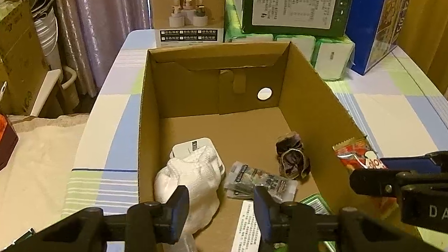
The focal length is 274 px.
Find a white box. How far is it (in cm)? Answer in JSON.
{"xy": [188, 3], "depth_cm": 45.0}
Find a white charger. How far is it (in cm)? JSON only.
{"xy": [193, 146], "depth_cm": 34.8}
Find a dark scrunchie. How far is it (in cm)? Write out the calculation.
Position in the image: (292, 156)
Endpoints: (289, 135), (297, 180)
Size in pixels = √((297 − 289)² + (180 − 135)²) = 46 px
Actual size ≈ 6.1 cm
Depth = focal length × actual size / size in pixels = 274 × 6.1 / 46 = 36.3 cm
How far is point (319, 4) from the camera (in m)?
0.428
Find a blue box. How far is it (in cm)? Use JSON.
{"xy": [380, 18], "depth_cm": 46.2}
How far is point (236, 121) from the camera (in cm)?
44.2
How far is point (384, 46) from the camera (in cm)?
58.3
